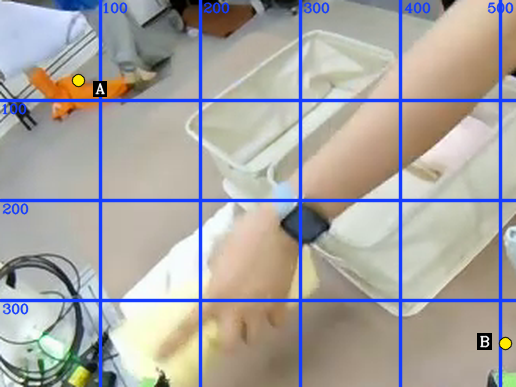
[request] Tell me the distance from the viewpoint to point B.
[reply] 54.9cm
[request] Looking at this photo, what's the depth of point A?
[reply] 394.4cm
